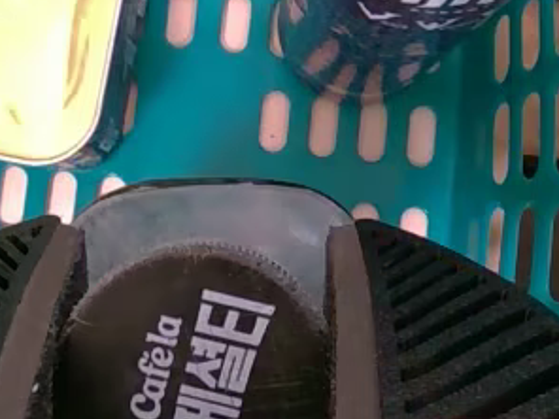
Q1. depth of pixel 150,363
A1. About 10.2 centimetres from the camera.

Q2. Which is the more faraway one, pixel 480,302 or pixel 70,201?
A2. Pixel 70,201 is the farther one.

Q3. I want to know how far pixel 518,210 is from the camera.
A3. 22.1 centimetres or so.

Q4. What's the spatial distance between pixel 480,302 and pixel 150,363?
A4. Somewhere around 4.6 centimetres.

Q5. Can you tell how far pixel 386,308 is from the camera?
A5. Roughly 10.2 centimetres.

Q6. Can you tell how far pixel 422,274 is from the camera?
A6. Looks like 11.0 centimetres.

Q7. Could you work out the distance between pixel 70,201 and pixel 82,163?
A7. That's roughly 2.7 centimetres.

